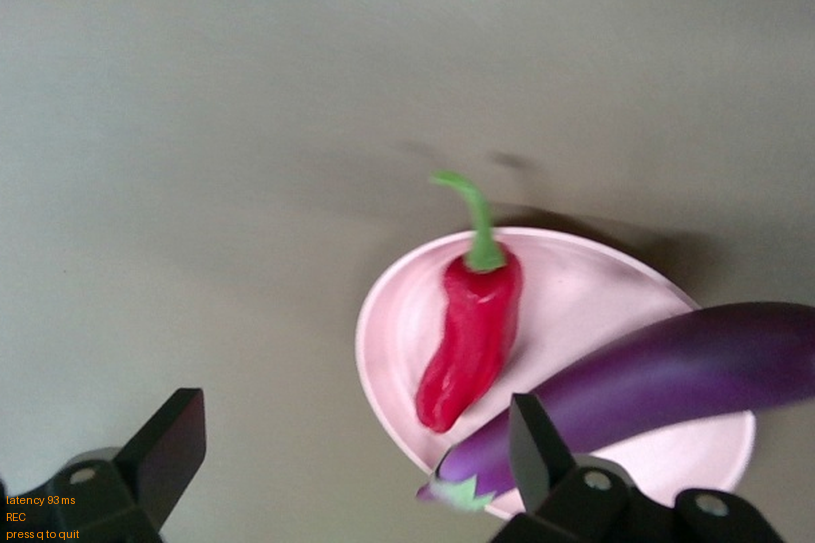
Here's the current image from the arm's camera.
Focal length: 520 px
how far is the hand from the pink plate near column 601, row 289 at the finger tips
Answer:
~0.143 metres
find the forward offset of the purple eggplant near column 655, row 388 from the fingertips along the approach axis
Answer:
~0.035 metres
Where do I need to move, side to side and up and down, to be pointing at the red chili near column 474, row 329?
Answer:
right: 0.049 metres / up: 0.007 metres
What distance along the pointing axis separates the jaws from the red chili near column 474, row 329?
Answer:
~0.081 metres
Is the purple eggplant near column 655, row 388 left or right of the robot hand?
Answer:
right
